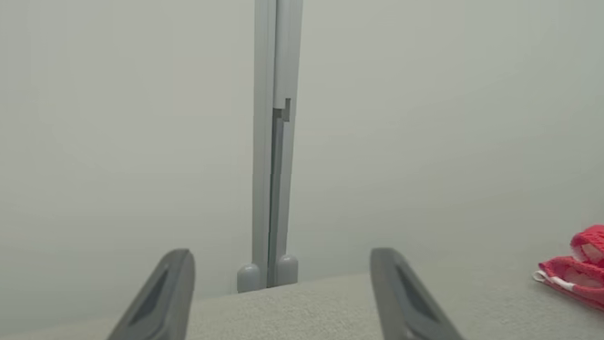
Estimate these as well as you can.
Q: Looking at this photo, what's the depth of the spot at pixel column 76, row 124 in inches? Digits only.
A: 21.8
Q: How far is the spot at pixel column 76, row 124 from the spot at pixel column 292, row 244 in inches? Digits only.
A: 15.1
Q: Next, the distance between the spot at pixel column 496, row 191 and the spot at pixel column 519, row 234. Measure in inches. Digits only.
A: 5.7
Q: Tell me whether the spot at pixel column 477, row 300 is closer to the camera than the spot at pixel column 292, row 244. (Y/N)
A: Y.
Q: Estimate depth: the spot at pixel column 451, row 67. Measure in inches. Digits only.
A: 30.5
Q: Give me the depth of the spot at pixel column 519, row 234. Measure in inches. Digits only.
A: 38.6
